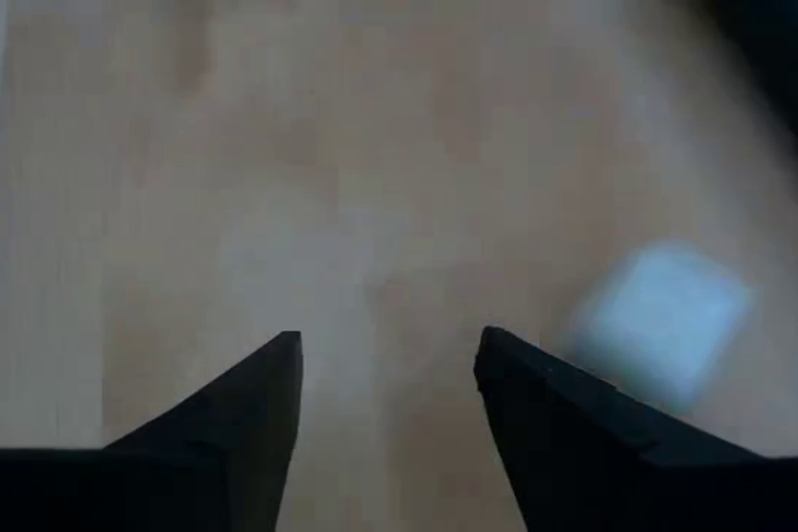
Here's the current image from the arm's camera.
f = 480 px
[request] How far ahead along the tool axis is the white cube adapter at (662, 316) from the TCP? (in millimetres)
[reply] 16 millimetres.
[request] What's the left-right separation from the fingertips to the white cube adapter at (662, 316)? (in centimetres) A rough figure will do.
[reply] Right: 7 centimetres.
